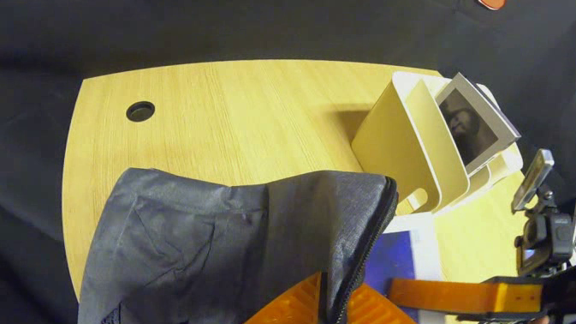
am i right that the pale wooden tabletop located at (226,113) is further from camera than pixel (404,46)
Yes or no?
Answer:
No.
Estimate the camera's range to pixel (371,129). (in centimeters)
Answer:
Approx. 46.6 cm.
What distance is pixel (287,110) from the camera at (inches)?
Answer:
Approx. 21.7 in.
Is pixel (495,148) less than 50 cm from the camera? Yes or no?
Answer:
Yes.
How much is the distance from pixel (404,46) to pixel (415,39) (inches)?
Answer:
Approx. 1.6 in.
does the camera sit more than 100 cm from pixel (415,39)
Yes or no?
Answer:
No.
